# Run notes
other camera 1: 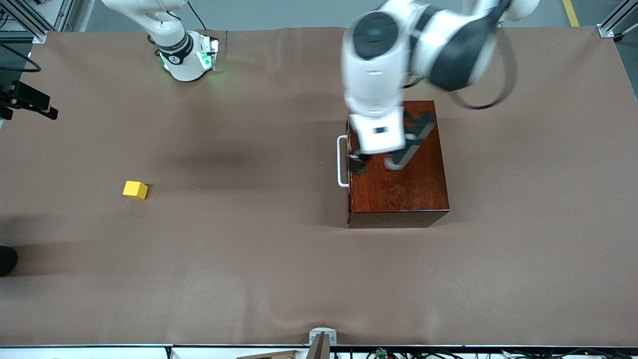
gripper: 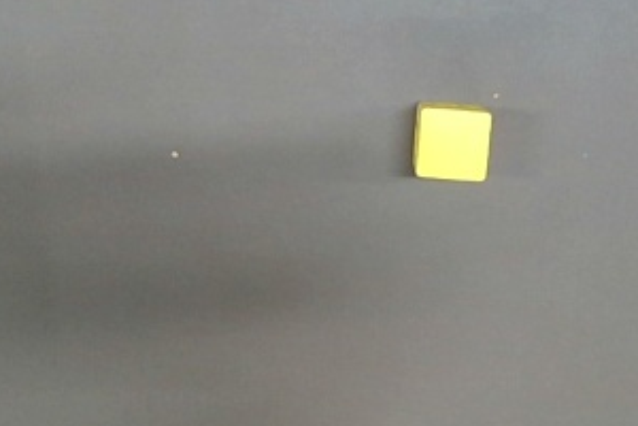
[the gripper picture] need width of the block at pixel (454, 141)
Roughly 0.054 m.
